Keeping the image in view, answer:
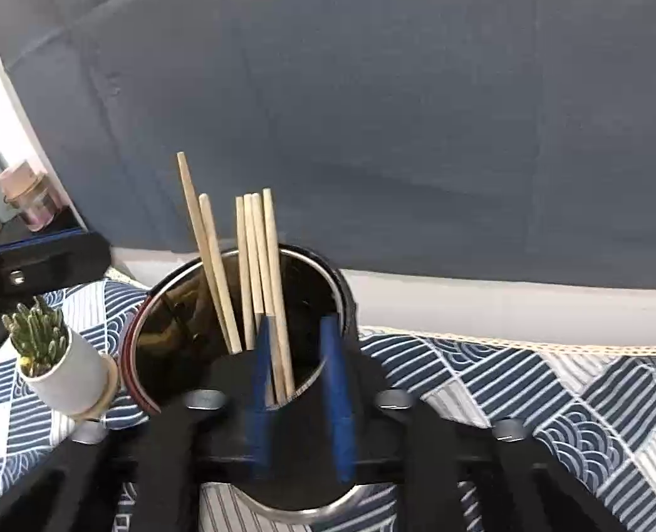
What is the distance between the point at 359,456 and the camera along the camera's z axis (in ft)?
0.237

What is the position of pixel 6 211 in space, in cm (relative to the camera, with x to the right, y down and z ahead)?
(-57.3, -8.4, 50.8)

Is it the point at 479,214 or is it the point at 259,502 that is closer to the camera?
the point at 259,502

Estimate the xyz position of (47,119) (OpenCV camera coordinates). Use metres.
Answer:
(-0.359, -0.183, 0.372)

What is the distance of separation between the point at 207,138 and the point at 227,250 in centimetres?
17.2

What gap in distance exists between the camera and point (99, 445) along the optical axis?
6.1cm

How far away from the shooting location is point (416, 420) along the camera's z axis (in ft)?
0.251

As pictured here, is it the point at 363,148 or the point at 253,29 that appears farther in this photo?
the point at 363,148

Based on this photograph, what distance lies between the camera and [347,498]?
23.0 cm

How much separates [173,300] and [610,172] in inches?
12.10

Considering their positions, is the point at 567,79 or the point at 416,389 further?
the point at 416,389

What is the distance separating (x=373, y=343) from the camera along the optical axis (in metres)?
0.330

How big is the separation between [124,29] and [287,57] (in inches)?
6.21

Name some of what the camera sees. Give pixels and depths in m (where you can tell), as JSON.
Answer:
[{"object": "blue wave-pattern tablecloth", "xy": [604, 428]}, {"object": "small potted succulent", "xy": [56, 359], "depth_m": 0.268}, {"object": "chopsticks", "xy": [254, 265], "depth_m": 0.189}]

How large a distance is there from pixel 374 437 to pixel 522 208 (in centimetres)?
25.8

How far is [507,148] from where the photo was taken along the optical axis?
0.245 metres

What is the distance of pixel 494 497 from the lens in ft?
0.205

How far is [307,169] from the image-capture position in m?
0.313
